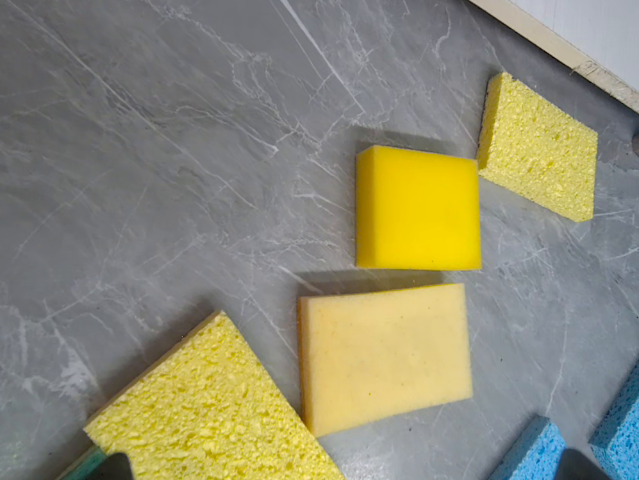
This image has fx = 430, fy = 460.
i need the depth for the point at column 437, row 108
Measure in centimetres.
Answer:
31.2 cm
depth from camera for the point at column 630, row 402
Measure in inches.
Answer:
13.9 in
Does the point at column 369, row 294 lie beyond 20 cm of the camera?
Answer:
yes
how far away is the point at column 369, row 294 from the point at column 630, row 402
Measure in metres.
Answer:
0.274 m
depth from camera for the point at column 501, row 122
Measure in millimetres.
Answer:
315 mm
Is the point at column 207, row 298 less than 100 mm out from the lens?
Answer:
no
